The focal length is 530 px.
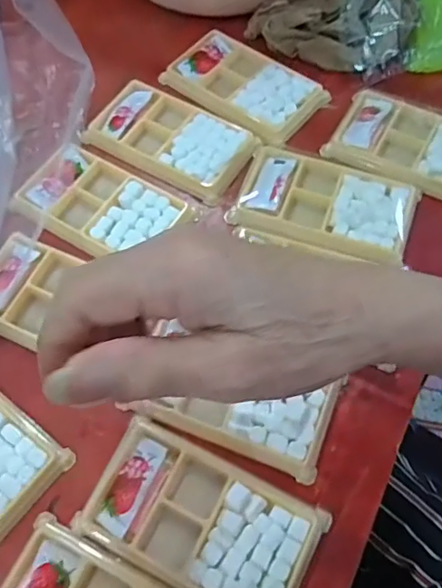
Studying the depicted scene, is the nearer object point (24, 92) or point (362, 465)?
point (362, 465)

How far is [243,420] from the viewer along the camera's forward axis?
34.1 cm

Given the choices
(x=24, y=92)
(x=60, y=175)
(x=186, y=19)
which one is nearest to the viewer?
(x=60, y=175)

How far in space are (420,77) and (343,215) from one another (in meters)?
0.18

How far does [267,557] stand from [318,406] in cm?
9.6

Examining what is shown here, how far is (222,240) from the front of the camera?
179 mm

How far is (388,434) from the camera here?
1.143 feet

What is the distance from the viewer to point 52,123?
46.8 cm

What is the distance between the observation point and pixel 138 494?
317mm

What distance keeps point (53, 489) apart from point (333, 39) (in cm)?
43.9

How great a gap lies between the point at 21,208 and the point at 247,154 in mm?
192

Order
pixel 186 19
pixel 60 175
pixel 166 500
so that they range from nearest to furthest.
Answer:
pixel 166 500 → pixel 60 175 → pixel 186 19

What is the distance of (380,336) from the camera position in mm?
189

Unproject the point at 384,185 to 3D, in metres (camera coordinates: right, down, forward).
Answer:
(0.130, -0.086, 0.425)

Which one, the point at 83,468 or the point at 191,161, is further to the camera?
the point at 191,161

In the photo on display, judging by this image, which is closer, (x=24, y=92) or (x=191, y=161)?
(x=191, y=161)

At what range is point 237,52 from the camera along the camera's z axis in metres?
0.50

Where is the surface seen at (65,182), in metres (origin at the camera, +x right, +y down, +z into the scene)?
(-0.125, -0.090, 0.427)

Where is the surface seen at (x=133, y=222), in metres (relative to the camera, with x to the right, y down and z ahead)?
(-0.068, -0.055, 0.413)

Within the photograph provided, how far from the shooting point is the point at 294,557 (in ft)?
1.00

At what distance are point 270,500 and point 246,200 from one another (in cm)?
22.5

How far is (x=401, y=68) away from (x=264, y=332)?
418 mm

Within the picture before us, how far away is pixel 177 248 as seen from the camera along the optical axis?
17.3 centimetres
